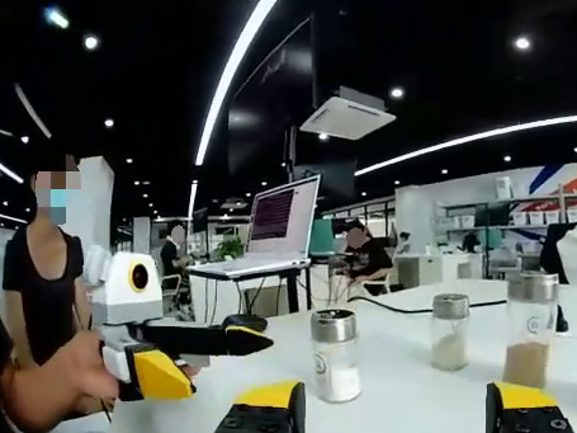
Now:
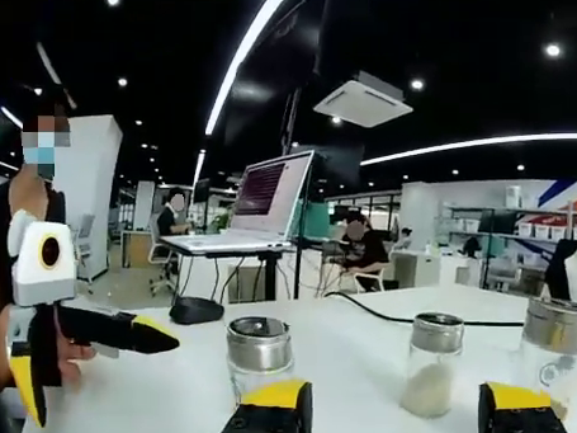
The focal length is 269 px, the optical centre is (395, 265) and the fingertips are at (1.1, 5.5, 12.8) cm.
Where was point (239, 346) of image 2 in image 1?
[322, 326]
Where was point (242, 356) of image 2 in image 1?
[325, 333]
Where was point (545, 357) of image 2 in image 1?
[526, 308]
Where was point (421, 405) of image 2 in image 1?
[445, 363]
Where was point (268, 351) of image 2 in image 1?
[342, 327]
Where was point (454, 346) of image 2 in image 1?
[464, 313]
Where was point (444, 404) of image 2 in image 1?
[462, 360]
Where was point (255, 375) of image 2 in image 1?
[335, 346]
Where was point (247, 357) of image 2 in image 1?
[329, 334]
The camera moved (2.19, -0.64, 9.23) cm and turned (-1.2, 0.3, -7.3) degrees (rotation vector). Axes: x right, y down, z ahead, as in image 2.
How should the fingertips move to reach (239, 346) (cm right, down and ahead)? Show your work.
Same point in image 1: (322, 326)
Lens distortion: too large to triangulate
Estimated depth ~ 13.6 cm
Right of the camera ~ -9.4 cm
Down from the camera ~ 4.8 cm
Offset = (right, down, depth) - fingertips = (-9.4, 4.8, 13.6) - (1.1, 5.5, 12.8) = (-10.5, -0.7, 0.8) cm
Between the fingers? no
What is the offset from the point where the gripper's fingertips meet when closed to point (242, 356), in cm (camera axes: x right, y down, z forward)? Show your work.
Same point in image 1: (325, 333)
Lens distortion: too large to triangulate
Estimated depth ~ 13.5 cm
Right of the camera ~ -9.1 cm
Down from the camera ~ 5.4 cm
Offset = (right, down, depth) - fingertips = (-9.1, 5.4, 13.5) - (1.1, 5.5, 12.8) = (-10.2, -0.1, 0.7) cm
Between the fingers? no
